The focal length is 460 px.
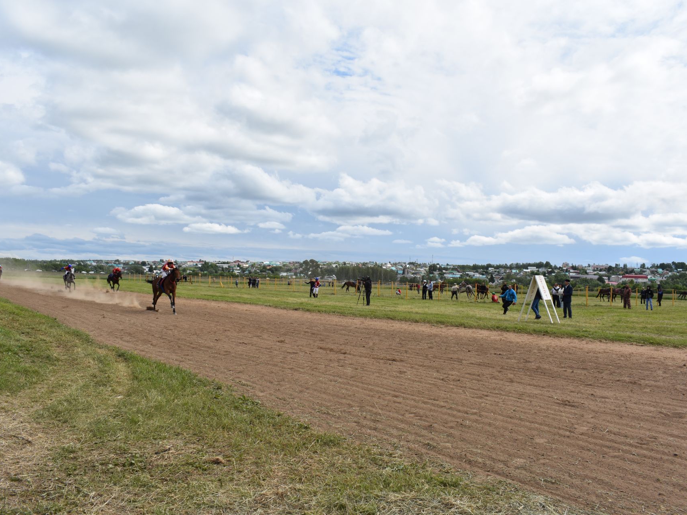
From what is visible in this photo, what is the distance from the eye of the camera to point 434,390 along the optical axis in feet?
28.4

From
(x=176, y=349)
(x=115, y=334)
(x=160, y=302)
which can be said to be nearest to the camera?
(x=176, y=349)

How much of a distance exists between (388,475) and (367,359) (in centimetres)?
647

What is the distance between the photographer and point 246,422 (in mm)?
6462

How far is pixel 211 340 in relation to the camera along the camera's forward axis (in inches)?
536

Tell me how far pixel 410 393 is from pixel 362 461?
10.5ft

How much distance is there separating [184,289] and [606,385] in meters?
41.5

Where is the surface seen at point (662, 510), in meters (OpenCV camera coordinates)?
(3.10, 2.46, 4.56)

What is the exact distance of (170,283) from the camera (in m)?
21.7

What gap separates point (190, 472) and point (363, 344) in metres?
9.03

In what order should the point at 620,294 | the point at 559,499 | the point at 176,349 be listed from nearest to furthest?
the point at 559,499 < the point at 176,349 < the point at 620,294

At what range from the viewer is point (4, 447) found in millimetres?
5173

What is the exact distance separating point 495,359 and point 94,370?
9.15 metres

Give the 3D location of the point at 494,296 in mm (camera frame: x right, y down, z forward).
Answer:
(11529, 2990, 35679)

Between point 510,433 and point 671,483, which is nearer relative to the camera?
point 671,483

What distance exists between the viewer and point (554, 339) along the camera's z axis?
51.6ft

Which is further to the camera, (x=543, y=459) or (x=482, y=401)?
(x=482, y=401)

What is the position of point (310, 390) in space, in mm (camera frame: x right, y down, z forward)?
(-605, 2410, 8398)

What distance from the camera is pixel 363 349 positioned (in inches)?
502

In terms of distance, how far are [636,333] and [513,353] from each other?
758cm

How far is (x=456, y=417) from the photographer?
23.2 ft

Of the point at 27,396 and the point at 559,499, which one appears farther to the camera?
the point at 27,396

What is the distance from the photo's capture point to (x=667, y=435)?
6584 mm
